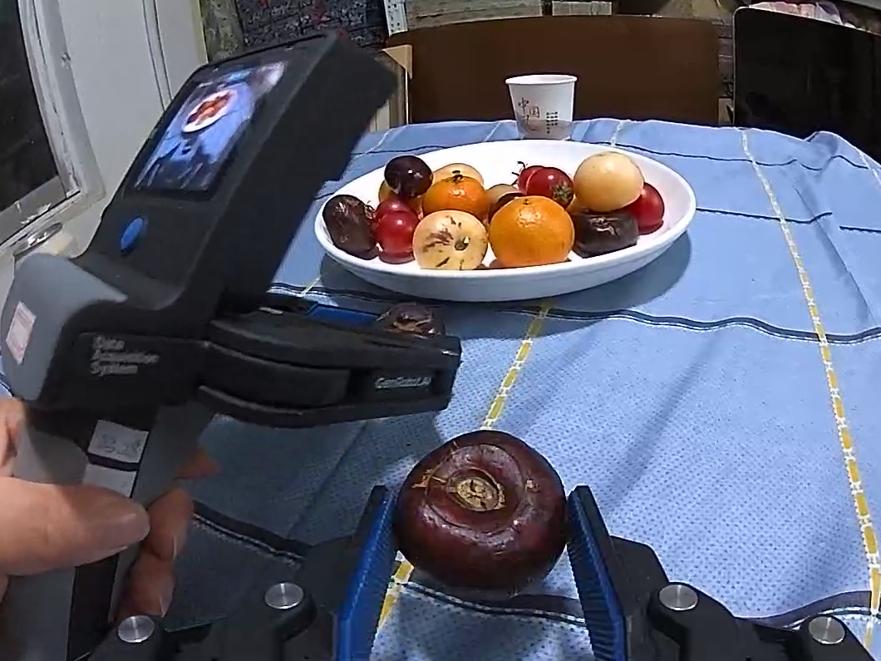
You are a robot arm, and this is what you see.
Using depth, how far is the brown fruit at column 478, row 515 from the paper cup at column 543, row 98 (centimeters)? Somewhere around 46.3 cm.
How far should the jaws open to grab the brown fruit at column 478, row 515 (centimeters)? About 4.0 cm.
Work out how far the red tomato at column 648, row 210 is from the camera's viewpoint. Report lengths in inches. Looks like 12.0 in.
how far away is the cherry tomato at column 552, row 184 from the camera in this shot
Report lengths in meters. I'd say 0.285 m.
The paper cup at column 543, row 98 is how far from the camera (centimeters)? Around 45.7 cm.
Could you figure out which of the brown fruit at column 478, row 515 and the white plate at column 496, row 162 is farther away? I'd go with the white plate.
